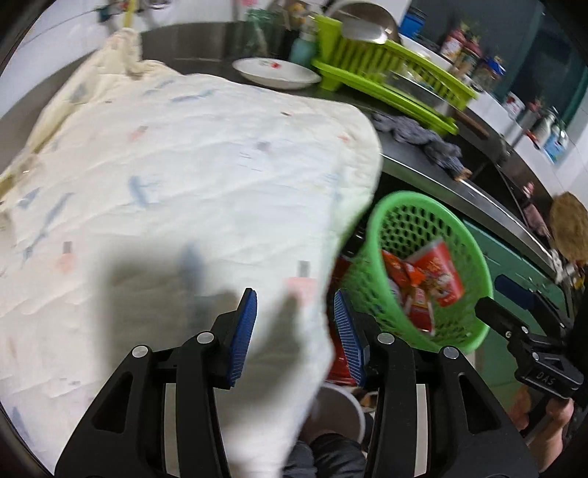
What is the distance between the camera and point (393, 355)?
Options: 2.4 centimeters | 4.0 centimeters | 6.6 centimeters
6.6 centimeters
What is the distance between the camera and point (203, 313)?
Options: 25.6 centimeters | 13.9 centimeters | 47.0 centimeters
13.9 centimeters
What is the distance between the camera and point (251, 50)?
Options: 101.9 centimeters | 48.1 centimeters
48.1 centimeters
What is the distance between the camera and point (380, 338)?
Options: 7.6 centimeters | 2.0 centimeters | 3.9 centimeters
7.6 centimeters
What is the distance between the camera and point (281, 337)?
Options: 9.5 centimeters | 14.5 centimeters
14.5 centimeters
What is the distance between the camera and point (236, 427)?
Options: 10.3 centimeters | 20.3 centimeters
10.3 centimeters
